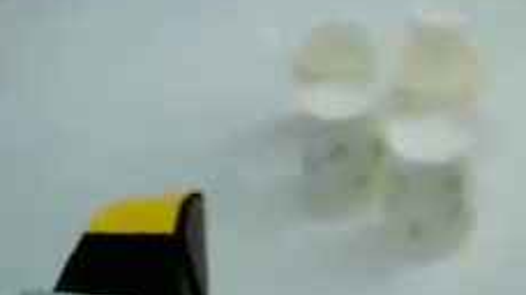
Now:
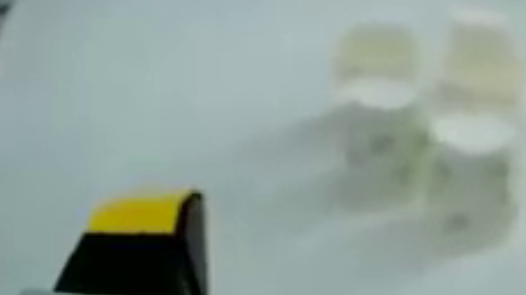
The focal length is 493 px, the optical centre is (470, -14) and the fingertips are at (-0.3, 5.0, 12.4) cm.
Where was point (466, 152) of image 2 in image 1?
[419, 162]
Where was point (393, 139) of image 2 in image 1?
[346, 148]
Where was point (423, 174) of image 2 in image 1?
[379, 183]
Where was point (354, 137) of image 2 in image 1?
[311, 144]
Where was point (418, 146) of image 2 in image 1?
[373, 154]
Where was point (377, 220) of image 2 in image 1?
[340, 227]
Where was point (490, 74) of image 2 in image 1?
[448, 78]
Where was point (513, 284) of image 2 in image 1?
[474, 293]
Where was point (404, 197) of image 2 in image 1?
[364, 205]
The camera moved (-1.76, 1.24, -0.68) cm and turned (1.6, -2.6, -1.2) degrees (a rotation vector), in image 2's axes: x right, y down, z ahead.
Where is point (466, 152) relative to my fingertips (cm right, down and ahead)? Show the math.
Same point in image 1: (419, 162)
Lens distortion: too large to triangulate
Estimated depth ≈ 27.3 cm
Right of the camera ≈ -0.2 cm
Down from the camera ≈ 9.6 cm
From the fingertips = (right, down, depth) - fingertips = (-0.2, 9.6, 27.3) - (-0.3, 5.0, 12.4) = (0.1, 4.6, 14.9) cm
Between the fingers? no
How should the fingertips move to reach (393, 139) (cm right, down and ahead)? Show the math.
Same point in image 1: (346, 148)
Lens distortion: too large to triangulate
Estimated depth ≈ 31.4 cm
Right of the camera ≈ -5.2 cm
Down from the camera ≈ 10.2 cm
From the fingertips = (right, down, depth) - fingertips = (-5.2, 10.2, 31.4) - (-0.3, 5.0, 12.4) = (-4.9, 5.2, 19.0) cm
Between the fingers? no
